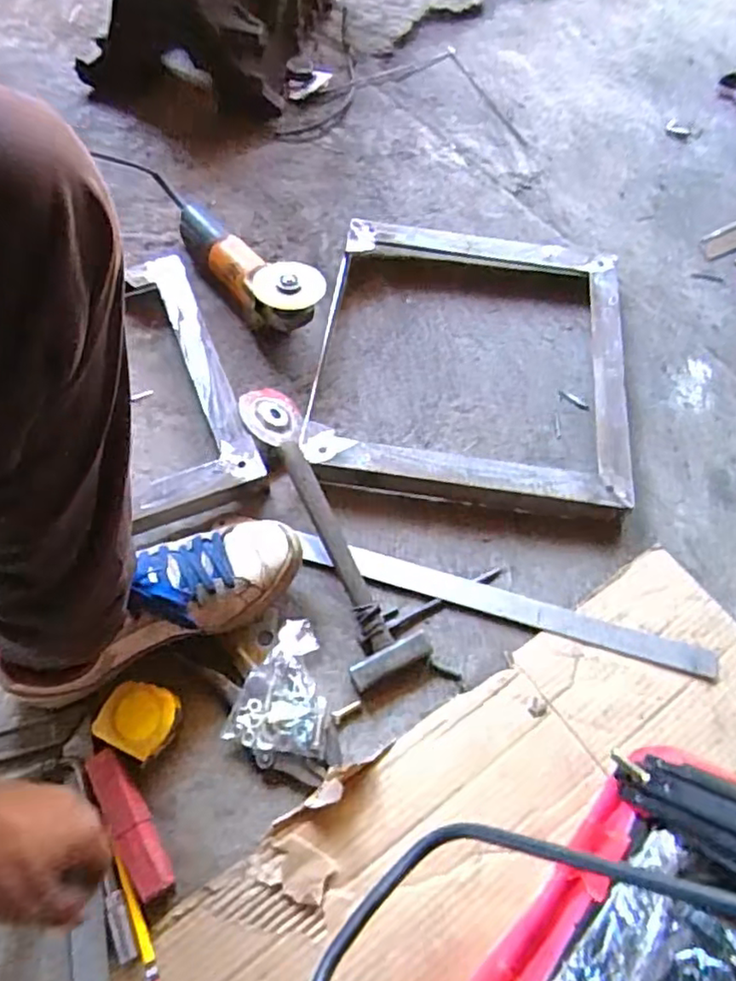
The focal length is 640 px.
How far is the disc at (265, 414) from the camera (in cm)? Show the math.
Edges: (240, 417), (301, 417)
Actual size ≈ 6.9 cm
Apparent size = 301 − 240 = 61 px
Depth = focal length × actual size ÷ apparent size = 640 × 6.9 ÷ 61 = 72.4 cm
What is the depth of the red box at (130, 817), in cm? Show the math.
Edges: (99, 750), (159, 898)
Actual size ≈ 13.5 cm
Apparent size = √((159 − 99)² + (898 − 750)²) = 160 px
Depth = focal length × actual size ÷ apparent size = 640 × 13.5 ÷ 160 = 54.0 cm
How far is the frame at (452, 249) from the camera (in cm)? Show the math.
Edges: (300, 431), (630, 433)
Actual size ≈ 41.0 cm
Apparent size = √((630 − 300)² + (433 − 431)²) = 330 px
Depth = focal length × actual size ÷ apparent size = 640 × 41.0 ÷ 330 = 79.5 cm
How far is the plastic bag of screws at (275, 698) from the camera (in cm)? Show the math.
Edges: (288, 620), (287, 754)
Actual size ≈ 12.4 cm
Apparent size = √((288 − 287)² + (754 − 620)²) = 134 px
Depth = focal length × actual size ÷ apparent size = 640 × 12.4 ÷ 134 = 59.2 cm
